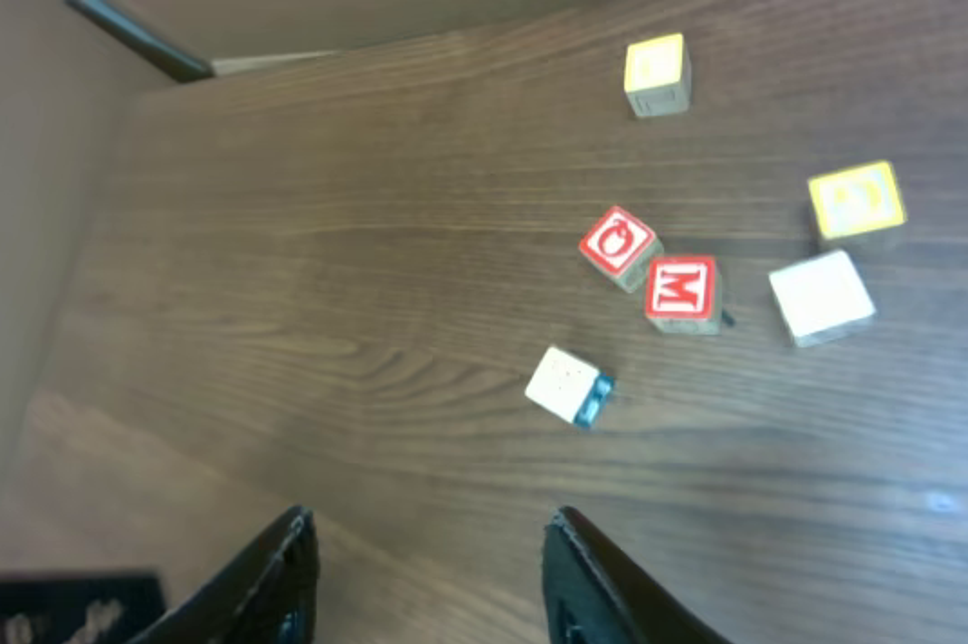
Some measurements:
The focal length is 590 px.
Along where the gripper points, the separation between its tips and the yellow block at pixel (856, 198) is 18.1 cm.
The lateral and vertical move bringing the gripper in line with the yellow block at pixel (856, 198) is 18.5 cm to the right and 1.6 cm up.
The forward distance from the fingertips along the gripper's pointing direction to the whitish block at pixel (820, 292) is 16.3 cm.
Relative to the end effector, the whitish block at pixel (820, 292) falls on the right.
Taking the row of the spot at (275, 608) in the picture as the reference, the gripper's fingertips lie above it.
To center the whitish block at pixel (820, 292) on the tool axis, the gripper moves 16.8 cm to the right and 2.1 cm down.
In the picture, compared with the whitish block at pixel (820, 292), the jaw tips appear lower.
